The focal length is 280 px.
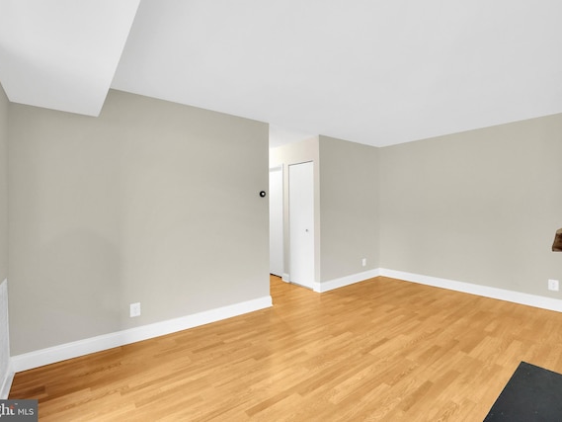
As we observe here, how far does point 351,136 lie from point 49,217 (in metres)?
3.88

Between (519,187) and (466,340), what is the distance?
7.50ft

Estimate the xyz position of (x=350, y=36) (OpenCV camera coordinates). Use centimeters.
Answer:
(46, -115, 187)

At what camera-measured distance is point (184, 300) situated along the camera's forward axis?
9.88 ft

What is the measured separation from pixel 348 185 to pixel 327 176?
0.51 m

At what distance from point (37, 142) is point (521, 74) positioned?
13.4 ft

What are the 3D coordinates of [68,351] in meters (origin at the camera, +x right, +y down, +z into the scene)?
(-1.80, 1.19, 2.44)

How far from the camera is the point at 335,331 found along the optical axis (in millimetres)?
2917

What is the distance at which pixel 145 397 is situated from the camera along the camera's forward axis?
1941 mm

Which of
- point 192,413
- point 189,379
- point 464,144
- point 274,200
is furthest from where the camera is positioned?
point 274,200

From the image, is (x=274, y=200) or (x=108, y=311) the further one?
(x=274, y=200)

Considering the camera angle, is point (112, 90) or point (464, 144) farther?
point (464, 144)

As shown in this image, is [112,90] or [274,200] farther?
[274,200]

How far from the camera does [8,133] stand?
2.24 m

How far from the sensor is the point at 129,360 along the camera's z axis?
2.41 metres

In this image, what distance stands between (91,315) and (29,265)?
2.11 feet

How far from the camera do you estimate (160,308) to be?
2.87 metres

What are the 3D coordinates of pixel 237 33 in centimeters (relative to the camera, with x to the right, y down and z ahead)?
(-28, -116, 185)

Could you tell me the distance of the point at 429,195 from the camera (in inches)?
180

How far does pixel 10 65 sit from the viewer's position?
1719 mm

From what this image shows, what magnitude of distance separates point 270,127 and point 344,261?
7.84 ft

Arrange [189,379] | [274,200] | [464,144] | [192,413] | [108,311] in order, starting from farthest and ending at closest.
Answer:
[274,200]
[464,144]
[108,311]
[189,379]
[192,413]

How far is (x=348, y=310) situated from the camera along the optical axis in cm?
349
